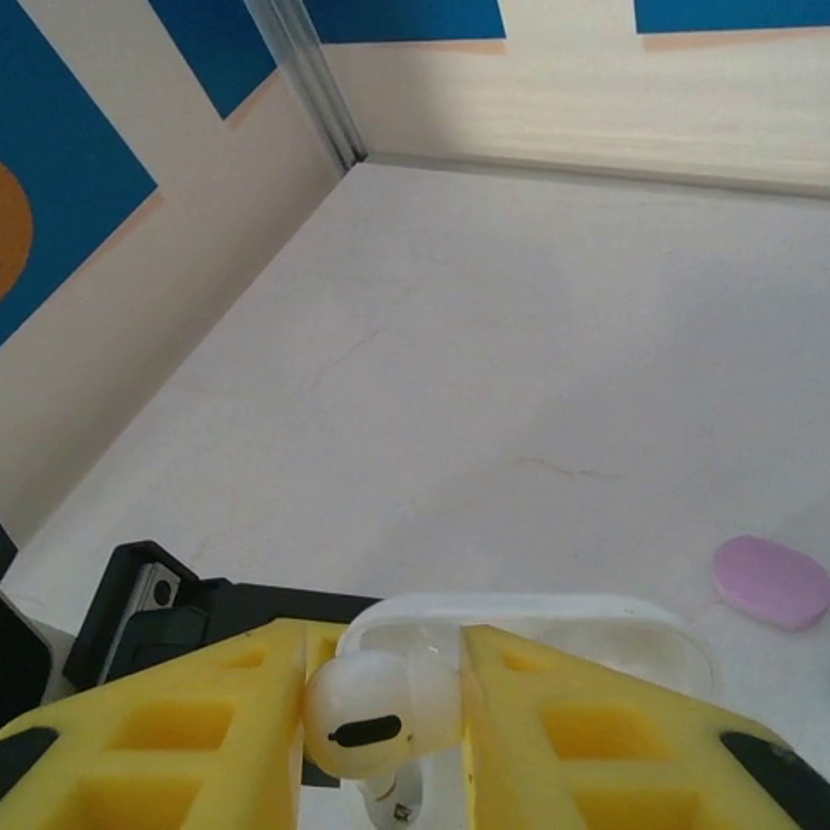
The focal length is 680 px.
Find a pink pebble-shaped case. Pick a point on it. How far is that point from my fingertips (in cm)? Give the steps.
Where the fingertips would meet: at (385, 658), depth ≈ 9.4 cm
Pink pebble-shaped case: at (768, 580), depth ≈ 37.1 cm
Ahead = object depth - fingertip depth = 37.1 - 9.4 = 27.7 cm
Right of the fingertips ≈ 21.7 cm
Down from the fingertips ≈ 5.9 cm
Total distance = √(ahead² + right² + down²) = √(27.7² + 21.7² + 5.9²) = 35.7 cm
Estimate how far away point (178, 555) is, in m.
0.579
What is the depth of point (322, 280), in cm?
72.7
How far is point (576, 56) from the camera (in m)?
0.590
